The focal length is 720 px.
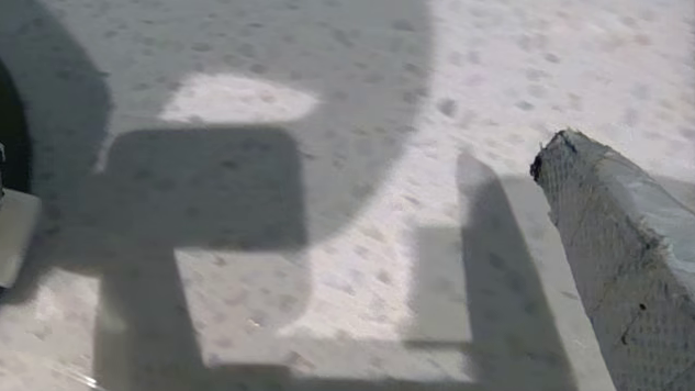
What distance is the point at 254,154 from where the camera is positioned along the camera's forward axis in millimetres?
173

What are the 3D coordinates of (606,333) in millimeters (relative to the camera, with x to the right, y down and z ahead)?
(38, 21, 115)

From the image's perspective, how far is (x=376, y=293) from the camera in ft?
0.53

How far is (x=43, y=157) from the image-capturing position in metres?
0.17

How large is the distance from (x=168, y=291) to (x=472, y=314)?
6.7 cm

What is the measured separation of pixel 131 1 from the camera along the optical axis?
0.19 metres

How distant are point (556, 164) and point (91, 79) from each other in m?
0.12

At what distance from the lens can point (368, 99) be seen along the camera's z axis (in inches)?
7.01

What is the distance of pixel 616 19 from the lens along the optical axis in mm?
185

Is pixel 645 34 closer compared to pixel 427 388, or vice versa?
pixel 427 388

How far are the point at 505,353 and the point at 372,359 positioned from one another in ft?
0.09

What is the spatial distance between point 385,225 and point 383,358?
0.03m

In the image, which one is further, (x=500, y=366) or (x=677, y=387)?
(x=500, y=366)

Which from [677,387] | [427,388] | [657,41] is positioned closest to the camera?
[677,387]

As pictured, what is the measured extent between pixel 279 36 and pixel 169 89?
0.03 metres

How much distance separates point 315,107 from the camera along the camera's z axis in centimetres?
17.8

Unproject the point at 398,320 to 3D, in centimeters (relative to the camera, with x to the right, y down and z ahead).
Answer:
(1.0, 2.7, 15.9)

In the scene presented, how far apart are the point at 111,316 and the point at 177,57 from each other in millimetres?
70

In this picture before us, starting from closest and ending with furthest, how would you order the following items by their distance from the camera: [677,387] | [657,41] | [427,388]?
[677,387], [427,388], [657,41]

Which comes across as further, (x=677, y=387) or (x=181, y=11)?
(x=181, y=11)

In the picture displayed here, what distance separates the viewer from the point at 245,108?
178mm

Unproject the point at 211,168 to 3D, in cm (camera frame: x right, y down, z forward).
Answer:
(-3.4, -0.7, 17.2)

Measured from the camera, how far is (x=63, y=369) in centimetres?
15.3
